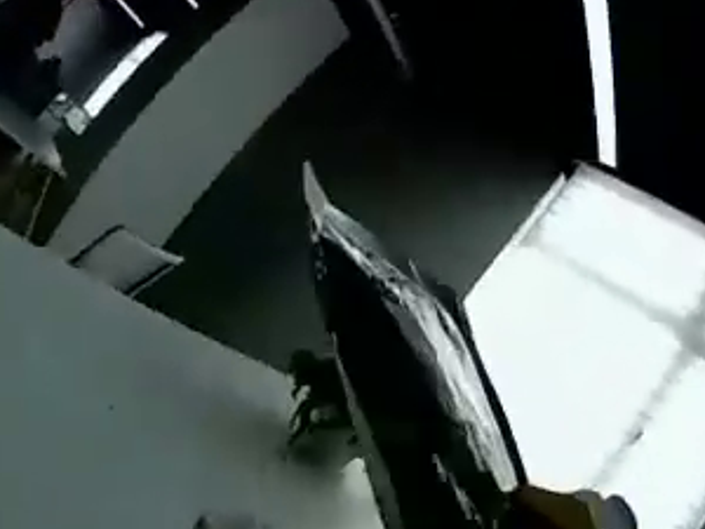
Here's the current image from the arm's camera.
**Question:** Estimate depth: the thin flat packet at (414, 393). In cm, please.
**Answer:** 11.3 cm

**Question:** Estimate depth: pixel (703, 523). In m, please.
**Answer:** 1.655 m

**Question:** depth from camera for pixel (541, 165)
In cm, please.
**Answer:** 293.0 cm

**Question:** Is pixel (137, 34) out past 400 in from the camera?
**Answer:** no

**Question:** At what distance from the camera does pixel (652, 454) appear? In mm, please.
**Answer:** 1992 mm

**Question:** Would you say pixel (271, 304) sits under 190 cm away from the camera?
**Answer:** no

